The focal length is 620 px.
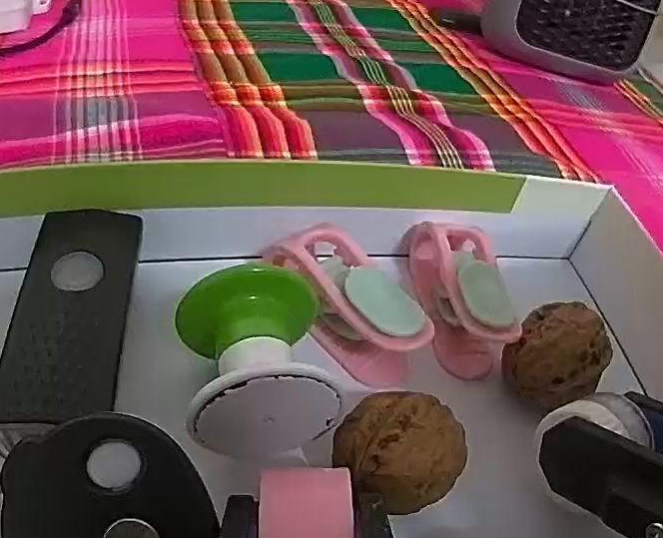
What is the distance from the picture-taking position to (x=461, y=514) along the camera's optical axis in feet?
0.442

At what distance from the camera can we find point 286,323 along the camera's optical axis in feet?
0.431

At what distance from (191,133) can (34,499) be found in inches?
6.25

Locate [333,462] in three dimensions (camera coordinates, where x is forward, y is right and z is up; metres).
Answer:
(0.125, 0.001, -0.041)

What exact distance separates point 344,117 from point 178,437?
0.163 meters

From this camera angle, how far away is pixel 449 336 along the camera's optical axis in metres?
0.166

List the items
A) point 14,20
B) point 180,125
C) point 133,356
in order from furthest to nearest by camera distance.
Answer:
point 14,20 > point 180,125 > point 133,356

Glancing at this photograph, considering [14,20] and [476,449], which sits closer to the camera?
[476,449]

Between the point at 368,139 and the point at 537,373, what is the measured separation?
0.417 feet

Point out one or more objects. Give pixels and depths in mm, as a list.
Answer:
- walnuts (399, 446): 119 mm

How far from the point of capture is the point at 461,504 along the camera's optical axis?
137mm

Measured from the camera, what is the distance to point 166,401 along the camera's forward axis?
0.139m

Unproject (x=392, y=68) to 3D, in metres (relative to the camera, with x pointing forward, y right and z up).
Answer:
(0.304, 0.032, 0.104)

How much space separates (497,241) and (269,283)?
9.5 centimetres

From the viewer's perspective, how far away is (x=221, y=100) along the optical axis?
248 mm

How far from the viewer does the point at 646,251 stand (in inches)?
6.97

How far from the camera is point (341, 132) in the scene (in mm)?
243

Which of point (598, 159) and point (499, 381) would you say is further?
point (598, 159)
